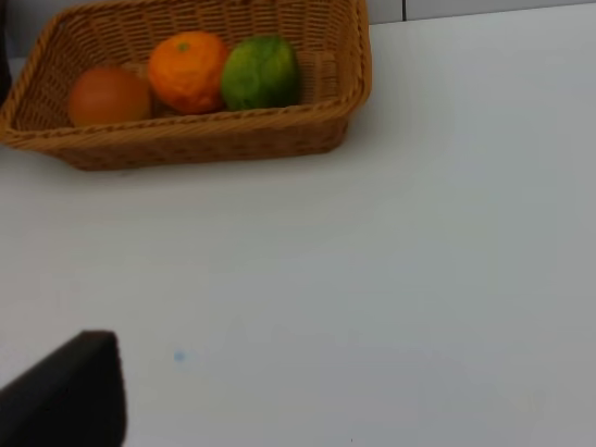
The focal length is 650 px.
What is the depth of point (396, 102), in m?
0.584
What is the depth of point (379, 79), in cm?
60.9
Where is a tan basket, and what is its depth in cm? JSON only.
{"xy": [320, 14], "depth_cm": 61.8}
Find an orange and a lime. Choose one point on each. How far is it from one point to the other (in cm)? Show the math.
Orange: pixel (185, 69), depth ≈ 54.1 cm
Lime: pixel (262, 69), depth ≈ 52.0 cm
Gap in the image plane ≈ 6.6 cm
Depth gap = 54.1 - 52.0 = 2.1 cm
Distance = √(gap in the image plane² + depth gap²) = √(6.6² + 2.1²) = 6.9 cm
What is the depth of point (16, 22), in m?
0.656
